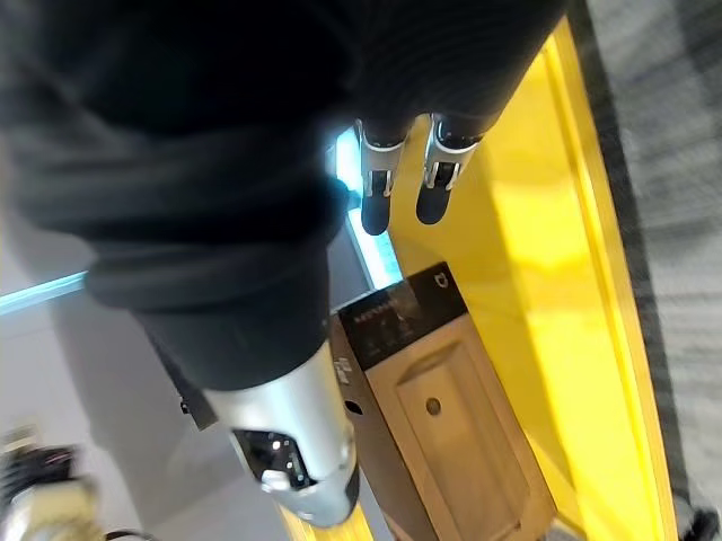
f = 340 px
From where this photo was taken, how far away is point column 450, row 351? No need to be exact.
607 mm, roughly.
What is the depth value of point column 508, row 89? No need to be exact.
Maybe 78 mm.
How much distance separates the camera from point column 651, row 354? No need to be exact.
558 mm or so.
how far away is point column 651, row 354 from point column 431, row 74
No need to be exact.
~706 mm
Camera-to-point column 181, row 333 range? No need to be exact.
About 76 mm.
